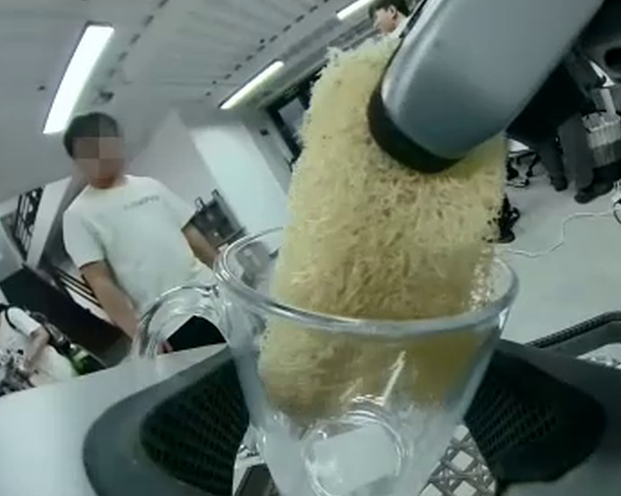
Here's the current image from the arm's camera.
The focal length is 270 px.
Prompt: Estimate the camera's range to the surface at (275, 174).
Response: 505.7 cm

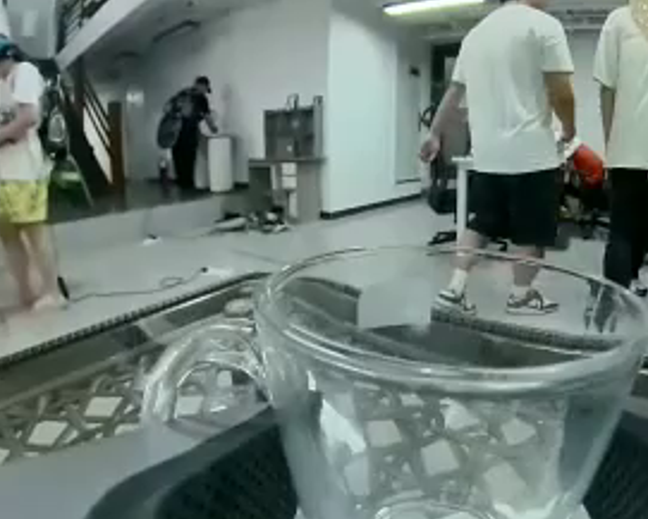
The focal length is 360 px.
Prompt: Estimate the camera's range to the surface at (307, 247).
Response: 307.3 cm

